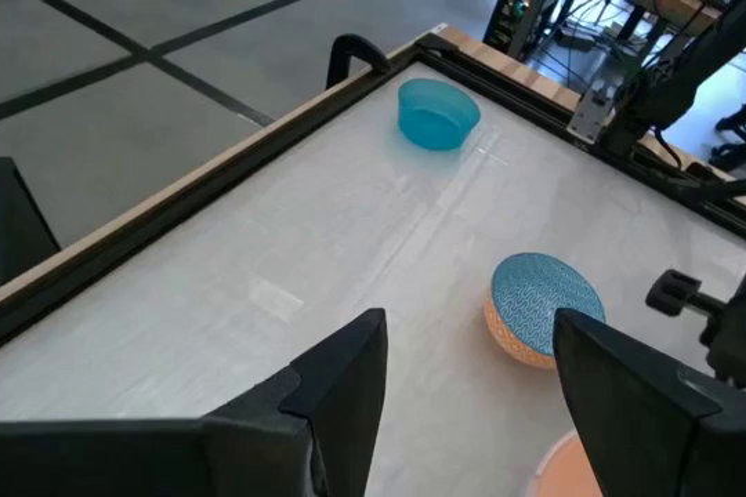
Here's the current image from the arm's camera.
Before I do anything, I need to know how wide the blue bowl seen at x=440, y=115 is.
Roughly 11cm
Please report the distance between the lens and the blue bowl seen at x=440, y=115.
Roughly 61cm
